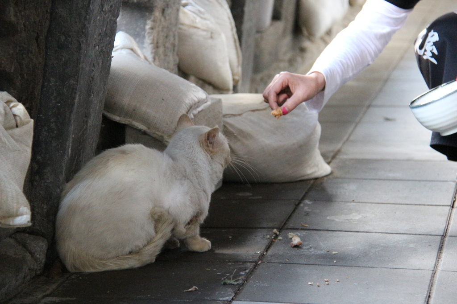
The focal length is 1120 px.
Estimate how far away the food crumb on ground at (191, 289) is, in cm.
439.5
